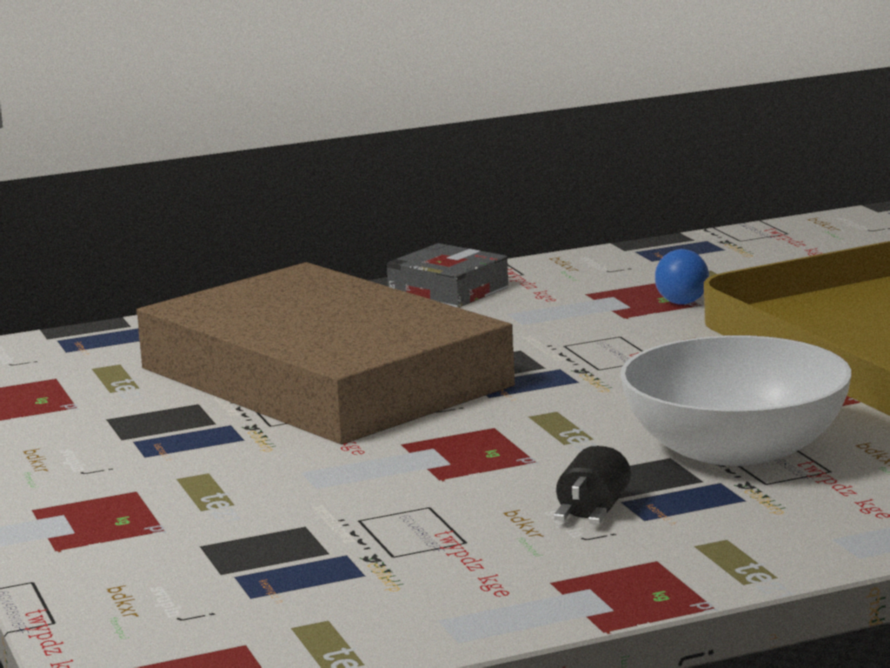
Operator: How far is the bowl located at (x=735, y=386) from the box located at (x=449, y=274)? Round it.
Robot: 1 ft
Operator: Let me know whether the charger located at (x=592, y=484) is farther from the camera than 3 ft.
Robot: yes
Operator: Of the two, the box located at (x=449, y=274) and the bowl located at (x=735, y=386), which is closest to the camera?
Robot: the bowl
